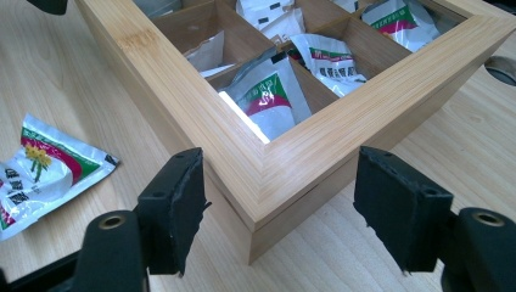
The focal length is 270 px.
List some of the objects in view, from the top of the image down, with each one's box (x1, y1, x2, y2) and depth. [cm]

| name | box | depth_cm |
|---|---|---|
| wooden compartment box | [78, 0, 516, 263] | 9.9 |
| wooden compartment box | [152, 1, 274, 68] | 19.0 |

